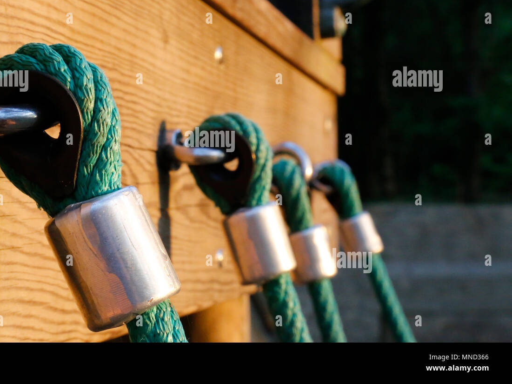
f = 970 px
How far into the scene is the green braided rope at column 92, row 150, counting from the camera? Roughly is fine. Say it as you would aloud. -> twenty-nine centimetres
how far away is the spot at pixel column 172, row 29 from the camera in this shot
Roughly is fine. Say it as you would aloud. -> forty-three centimetres
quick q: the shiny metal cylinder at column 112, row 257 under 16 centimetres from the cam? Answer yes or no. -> no
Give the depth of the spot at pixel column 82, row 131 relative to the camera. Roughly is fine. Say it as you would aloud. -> twenty-nine centimetres
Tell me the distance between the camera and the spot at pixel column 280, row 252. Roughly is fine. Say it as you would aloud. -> forty-two centimetres
